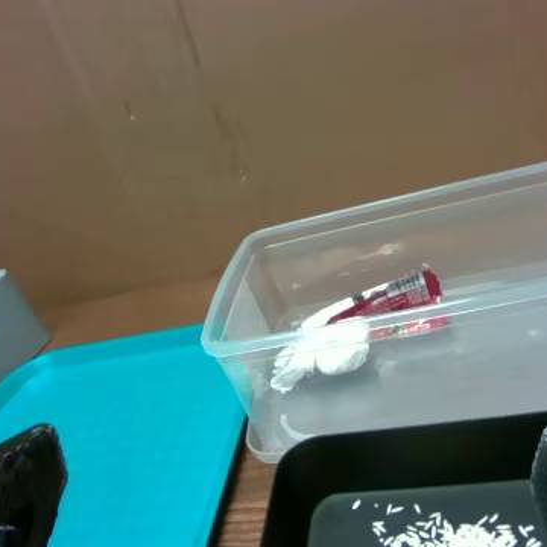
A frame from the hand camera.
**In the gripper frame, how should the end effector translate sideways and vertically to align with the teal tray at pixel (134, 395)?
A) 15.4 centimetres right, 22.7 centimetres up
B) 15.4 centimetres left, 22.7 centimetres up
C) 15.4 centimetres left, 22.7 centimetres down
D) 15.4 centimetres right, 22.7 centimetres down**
C

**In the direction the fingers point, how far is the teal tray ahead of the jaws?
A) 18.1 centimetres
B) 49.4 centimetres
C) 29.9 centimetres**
C

